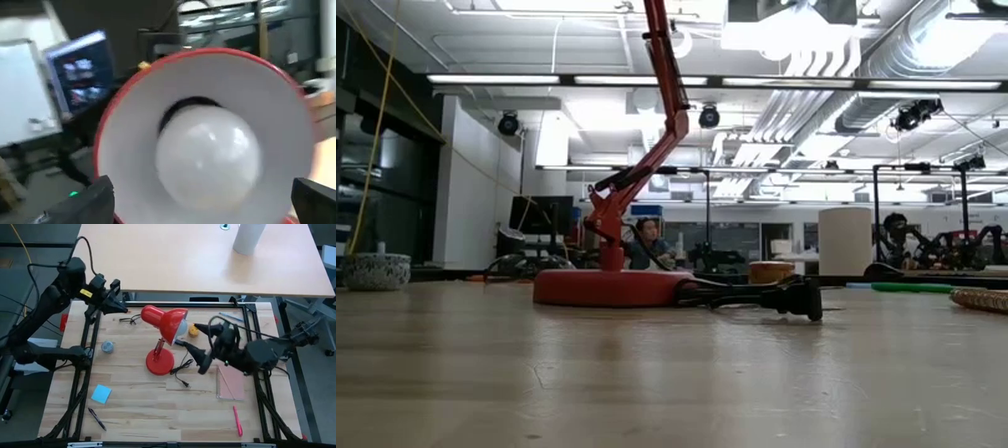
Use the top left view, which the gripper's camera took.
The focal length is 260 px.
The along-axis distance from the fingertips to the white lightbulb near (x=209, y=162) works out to 0.04m.
